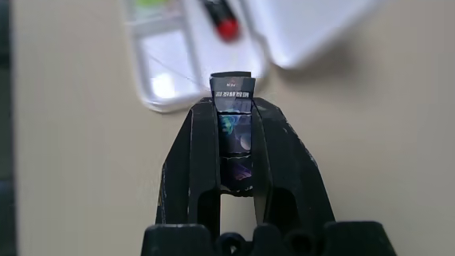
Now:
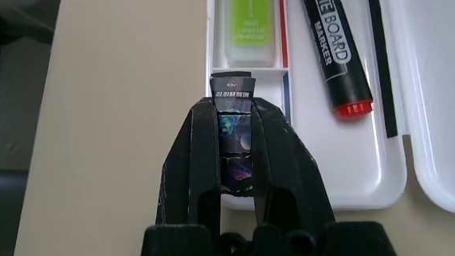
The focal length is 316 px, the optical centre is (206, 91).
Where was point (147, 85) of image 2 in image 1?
[89, 50]
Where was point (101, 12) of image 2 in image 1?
[45, 9]
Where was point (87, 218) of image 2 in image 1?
[64, 145]
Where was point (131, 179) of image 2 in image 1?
[91, 113]
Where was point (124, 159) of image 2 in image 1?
[83, 101]
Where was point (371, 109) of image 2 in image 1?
[240, 26]
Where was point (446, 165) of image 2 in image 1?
[285, 44]
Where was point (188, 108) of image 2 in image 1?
[121, 57]
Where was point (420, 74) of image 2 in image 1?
out of view
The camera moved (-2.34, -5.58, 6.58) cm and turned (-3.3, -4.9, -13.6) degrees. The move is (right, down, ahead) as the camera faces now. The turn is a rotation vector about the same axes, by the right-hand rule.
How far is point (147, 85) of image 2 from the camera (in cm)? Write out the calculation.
Match in image 1: (89, 50)
Lens distortion: small
With the camera's turn undone = (89, 50) rotated by (3.3, 4.9, 13.6) degrees = (132, 10)
Parallax in y = 10 - 85 = -75 px
Pixels from centre = 10 - 91 = -81 px
Depth = (focal length * move down - pixels from centre * move ahead) / parallax = (316 * (-5.58) - (-81) * 6.58) / (-75) = (-1763.28 - (-532.98)) / (-75) = -1230.3 / (-75) = 16.4 cm
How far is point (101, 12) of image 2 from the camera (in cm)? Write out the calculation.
Match in image 1: (45, 9)
Lens distortion: small
With the camera's turn undone = (45, 9) rotated by (3.3, 4.9, 13.6) degrees = (100, -39)
Parallax in y = -39 - 12 = -51 px
Pixels from centre = -39 - 91 = -130 px
Depth = (focal length * move down - pixels from centre * move ahead) / parallax = (316 * (-5.58) - (-130) * 6.58) / (-51) = (-1763.28 - (-855.4)) / (-51) = -907.88 / (-51) = 17.8 cm
